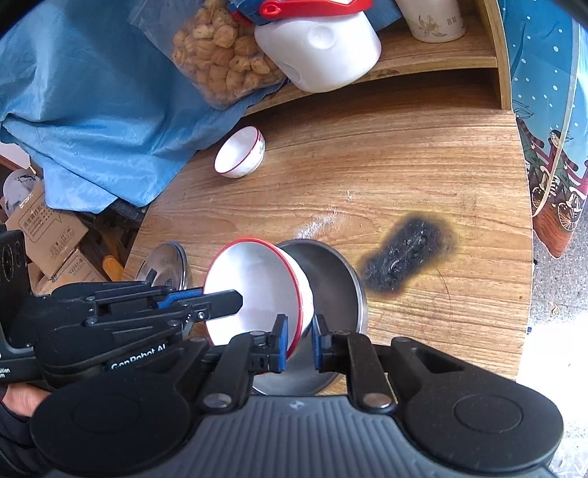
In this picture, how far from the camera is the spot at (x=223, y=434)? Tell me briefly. About 4.5 centimetres from the camera.
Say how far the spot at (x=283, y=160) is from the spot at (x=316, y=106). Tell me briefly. Roughly 10.7 centimetres.
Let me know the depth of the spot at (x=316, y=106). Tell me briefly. Maybe 36.1 centimetres.
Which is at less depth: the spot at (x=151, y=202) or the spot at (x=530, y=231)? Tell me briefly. The spot at (x=530, y=231), it seems.
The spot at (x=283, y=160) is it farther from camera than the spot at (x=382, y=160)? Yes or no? Yes
